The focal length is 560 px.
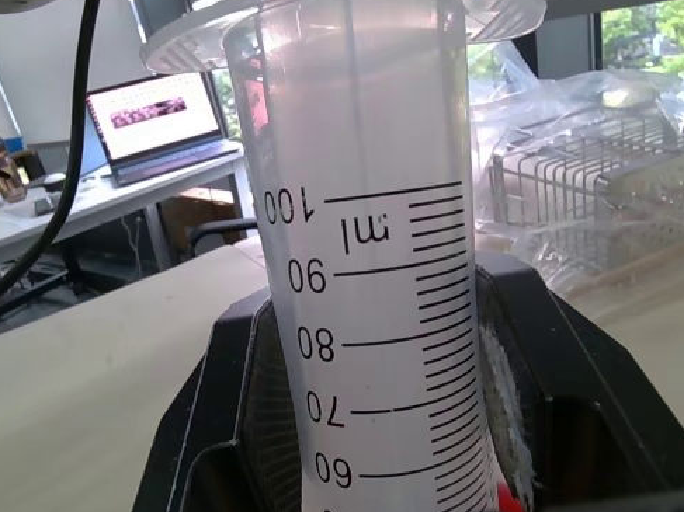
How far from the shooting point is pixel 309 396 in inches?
3.19

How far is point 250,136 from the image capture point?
7.9 cm

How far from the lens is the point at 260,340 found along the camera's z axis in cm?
7.9

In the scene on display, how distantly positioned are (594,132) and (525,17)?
0.357m

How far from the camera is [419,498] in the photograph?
0.266 feet

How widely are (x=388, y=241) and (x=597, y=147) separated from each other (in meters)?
0.353

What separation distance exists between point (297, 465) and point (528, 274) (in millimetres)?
44

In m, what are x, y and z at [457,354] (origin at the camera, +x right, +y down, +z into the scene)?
(0.016, 0.014, 0.079)

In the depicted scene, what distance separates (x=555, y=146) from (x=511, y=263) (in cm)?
34.6

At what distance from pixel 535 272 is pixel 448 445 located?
0.093 ft

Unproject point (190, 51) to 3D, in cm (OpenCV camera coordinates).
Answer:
(-2.3, -3.1, 8.5)

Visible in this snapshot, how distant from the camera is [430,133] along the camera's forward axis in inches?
2.93

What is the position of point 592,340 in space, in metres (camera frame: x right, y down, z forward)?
(0.030, 0.010, 0.067)

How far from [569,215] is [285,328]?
1.066ft

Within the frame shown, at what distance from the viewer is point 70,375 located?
388 millimetres

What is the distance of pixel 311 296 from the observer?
0.077 meters

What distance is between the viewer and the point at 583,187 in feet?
1.149

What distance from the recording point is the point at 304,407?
8.2cm
